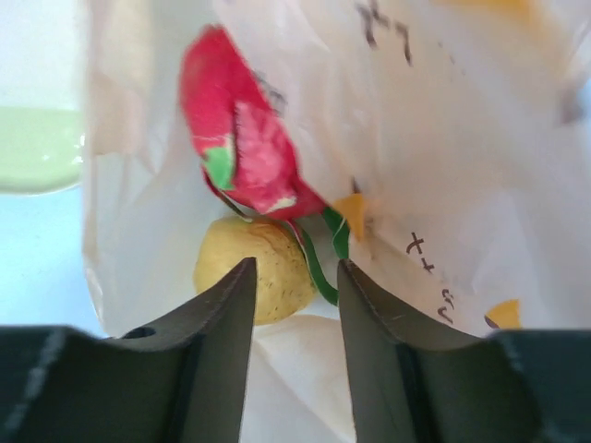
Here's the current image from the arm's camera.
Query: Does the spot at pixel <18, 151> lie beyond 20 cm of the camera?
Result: yes
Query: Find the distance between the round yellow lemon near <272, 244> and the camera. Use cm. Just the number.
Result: 22.7
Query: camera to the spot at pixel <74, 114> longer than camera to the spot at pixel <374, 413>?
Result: yes
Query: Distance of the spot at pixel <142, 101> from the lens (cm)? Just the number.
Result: 25.2
